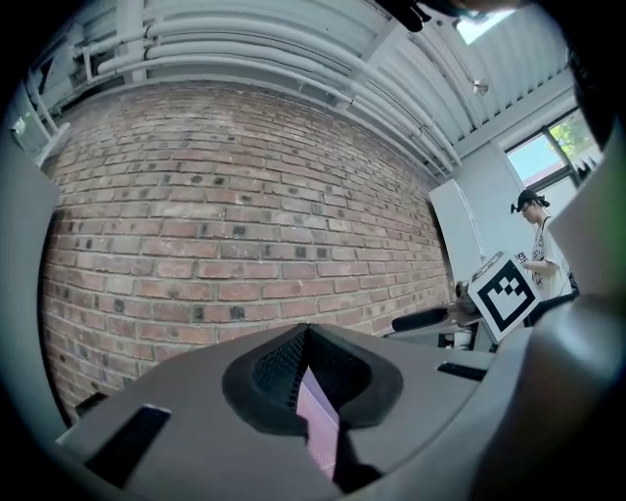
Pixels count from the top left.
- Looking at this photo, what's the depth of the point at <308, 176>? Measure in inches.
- around 23.2 inches
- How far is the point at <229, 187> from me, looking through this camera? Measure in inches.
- around 17.2 inches
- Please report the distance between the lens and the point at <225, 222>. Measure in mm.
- around 407 millimetres
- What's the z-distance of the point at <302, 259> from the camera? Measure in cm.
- around 47.9 centimetres
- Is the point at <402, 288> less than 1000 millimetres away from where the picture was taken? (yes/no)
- yes
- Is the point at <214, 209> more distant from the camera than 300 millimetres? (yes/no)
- yes
